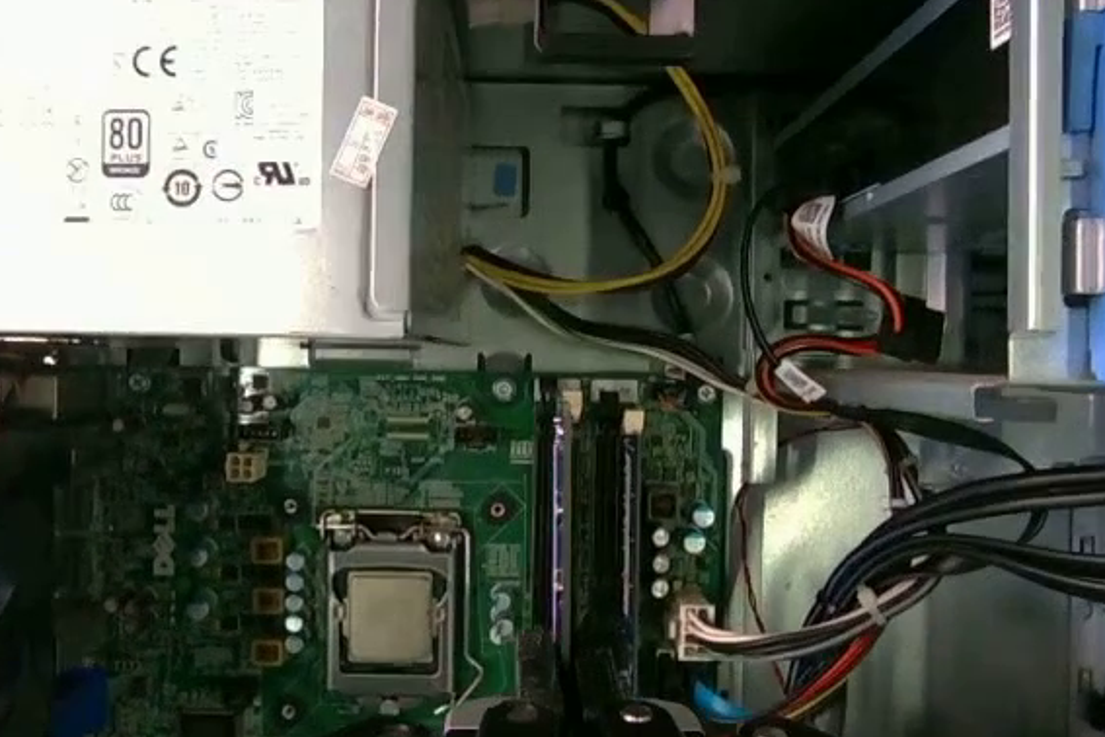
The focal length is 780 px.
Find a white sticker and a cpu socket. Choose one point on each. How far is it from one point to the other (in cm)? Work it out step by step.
White sticker: pixel (373, 119), depth ≈ 13.6 cm
Cpu socket: pixel (390, 640), depth ≈ 27.3 cm
Difference in the image plane ≈ 14.3 cm
Depth difference = 27.3 - 13.6 = 13.7 cm
Total distance = √(difference in the image plane² + depth difference²) = √(14.3² + 13.7²) = 19.8 cm
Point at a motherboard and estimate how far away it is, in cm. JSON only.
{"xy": [295, 548], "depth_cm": 27.8}
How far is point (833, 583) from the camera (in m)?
0.23
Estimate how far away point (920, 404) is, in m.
0.16
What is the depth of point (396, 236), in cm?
13.6
